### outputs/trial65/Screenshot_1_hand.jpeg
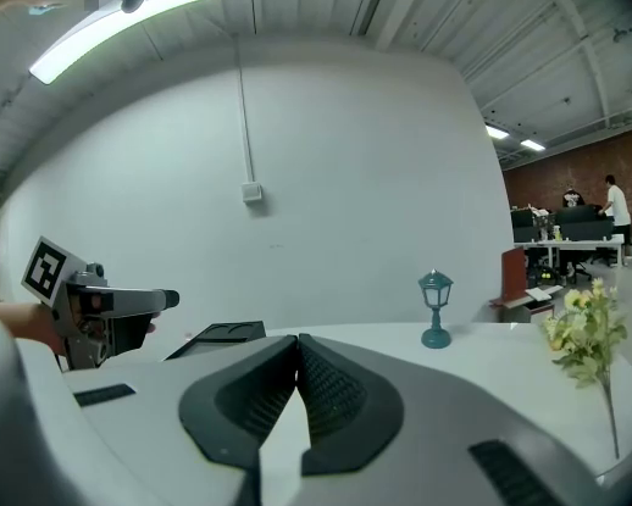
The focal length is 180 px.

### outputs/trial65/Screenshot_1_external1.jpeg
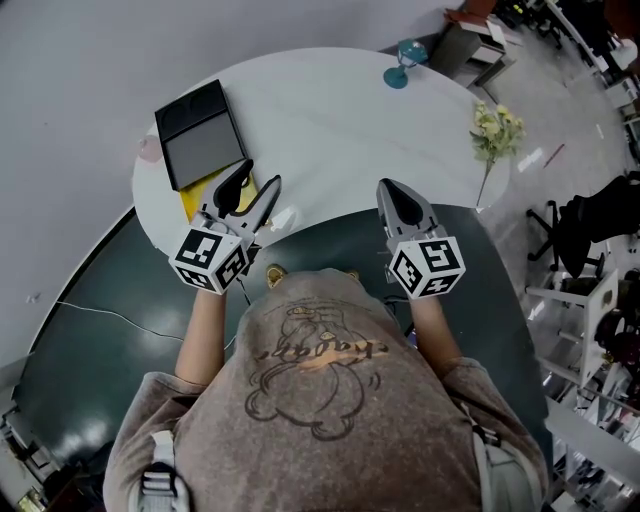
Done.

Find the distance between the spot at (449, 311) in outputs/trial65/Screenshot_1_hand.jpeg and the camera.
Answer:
1.019 m
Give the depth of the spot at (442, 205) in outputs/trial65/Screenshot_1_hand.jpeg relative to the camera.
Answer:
0.986 m
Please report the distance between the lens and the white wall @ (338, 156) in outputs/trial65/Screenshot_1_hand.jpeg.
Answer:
0.877 m
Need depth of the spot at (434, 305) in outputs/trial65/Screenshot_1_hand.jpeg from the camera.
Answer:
0.390 m
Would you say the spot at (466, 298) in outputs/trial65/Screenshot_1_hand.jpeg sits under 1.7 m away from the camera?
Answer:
yep
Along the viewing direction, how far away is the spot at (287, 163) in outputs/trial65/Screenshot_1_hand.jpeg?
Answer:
0.840 m
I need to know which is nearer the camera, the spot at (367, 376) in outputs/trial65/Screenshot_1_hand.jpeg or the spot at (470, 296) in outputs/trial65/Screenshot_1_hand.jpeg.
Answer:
the spot at (367, 376) in outputs/trial65/Screenshot_1_hand.jpeg
